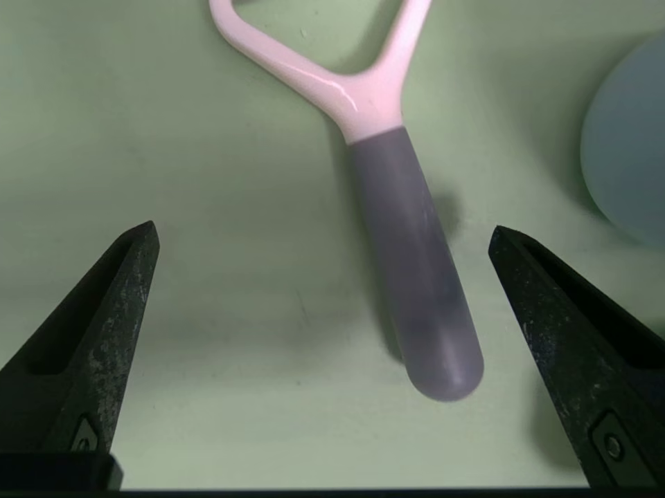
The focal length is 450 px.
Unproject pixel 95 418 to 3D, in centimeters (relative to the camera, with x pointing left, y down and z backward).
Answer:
(4.3, 3.1, -7.6)

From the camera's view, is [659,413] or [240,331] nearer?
[659,413]

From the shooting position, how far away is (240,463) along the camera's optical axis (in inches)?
6.27

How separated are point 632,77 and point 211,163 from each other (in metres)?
0.120

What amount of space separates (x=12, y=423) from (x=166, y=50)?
110mm

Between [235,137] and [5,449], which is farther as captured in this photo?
[235,137]

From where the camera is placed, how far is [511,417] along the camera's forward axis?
169 mm

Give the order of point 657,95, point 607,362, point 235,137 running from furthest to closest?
point 235,137 → point 657,95 → point 607,362

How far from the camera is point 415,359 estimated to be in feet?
0.460

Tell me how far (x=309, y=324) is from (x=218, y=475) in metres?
0.067

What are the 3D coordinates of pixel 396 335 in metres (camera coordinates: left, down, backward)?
(-0.020, 0.028, -0.146)

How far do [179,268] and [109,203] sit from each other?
0.100ft

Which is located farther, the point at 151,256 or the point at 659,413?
the point at 151,256

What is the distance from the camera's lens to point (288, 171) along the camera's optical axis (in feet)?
0.464

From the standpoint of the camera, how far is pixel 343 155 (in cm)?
14.3

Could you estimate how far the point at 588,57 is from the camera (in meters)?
0.147

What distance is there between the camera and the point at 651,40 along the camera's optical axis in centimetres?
13.3

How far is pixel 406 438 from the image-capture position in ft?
0.544

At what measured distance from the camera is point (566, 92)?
149mm

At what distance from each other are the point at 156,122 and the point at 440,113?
89 mm

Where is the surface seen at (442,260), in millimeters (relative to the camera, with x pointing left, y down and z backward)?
(-32, 3, -136)

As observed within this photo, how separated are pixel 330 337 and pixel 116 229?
7.9cm

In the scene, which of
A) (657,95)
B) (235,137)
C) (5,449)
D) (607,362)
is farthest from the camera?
(235,137)
